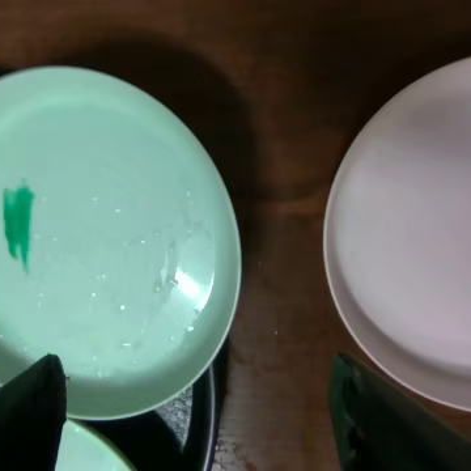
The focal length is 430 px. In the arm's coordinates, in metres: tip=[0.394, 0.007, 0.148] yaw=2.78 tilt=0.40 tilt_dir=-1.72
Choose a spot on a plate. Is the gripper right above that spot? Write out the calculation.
Plate: pixel (469, 224)
Going straight down, the gripper lands at: (212, 288)
Gap right in the picture: about 0.137 m
Gap up in the picture: about 0.036 m
Picture right, in the arm's axes = (cos(yaw), sin(yaw)) = (cos(2.78), sin(2.78)) = (-0.935, 0.354)
Picture up, in the arm's axes = (-sin(yaw), cos(yaw)) = (-0.354, -0.935)
Move = gap right * picture right + gap up * picture up = 0.137 * (-0.935, 0.354) + 0.036 * (-0.354, -0.935) = (-0.141, 0.015) m
Goal = tip + move = (0.394, 0.007) + (-0.141, 0.015) = (0.253, 0.022) m
Distance to move = sqrt((-0.141)^2 + 0.015^2) = 0.142 m
Lined up (within 0.02 m)? 0.142 >= 0.02, so no
